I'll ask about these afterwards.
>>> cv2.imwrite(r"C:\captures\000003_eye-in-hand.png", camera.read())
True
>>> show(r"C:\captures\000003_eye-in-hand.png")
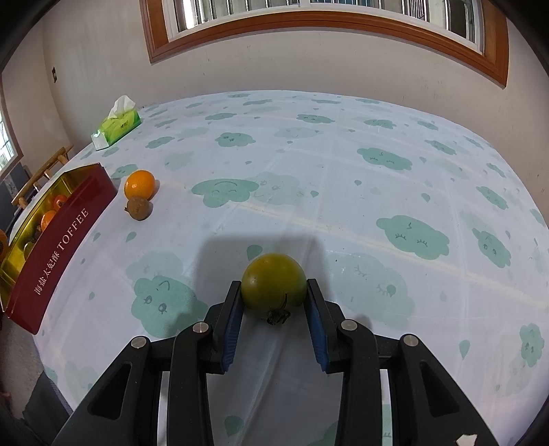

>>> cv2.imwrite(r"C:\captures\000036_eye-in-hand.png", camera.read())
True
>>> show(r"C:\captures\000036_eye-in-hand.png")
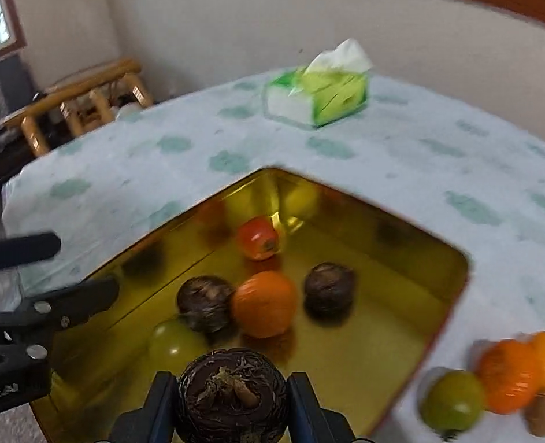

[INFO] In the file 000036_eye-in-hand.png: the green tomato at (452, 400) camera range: 5.6 inches
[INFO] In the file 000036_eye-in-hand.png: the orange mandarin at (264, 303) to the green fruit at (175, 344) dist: 2.1 inches
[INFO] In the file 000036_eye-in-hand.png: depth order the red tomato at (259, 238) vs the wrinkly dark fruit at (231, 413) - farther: The red tomato
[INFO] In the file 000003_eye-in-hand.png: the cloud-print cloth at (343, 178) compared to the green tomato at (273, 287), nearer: The green tomato
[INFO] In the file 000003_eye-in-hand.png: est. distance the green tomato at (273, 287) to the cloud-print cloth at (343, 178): 5.7 inches
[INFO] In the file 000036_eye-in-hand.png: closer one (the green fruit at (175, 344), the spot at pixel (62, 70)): The green fruit at (175, 344)
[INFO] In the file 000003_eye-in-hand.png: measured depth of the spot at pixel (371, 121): 12.1 inches
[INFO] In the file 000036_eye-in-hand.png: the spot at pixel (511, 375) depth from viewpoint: 5.7 inches
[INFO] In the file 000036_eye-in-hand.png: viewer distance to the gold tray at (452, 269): 8.1 inches
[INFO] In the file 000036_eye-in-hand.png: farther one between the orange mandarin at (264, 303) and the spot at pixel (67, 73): The spot at pixel (67, 73)
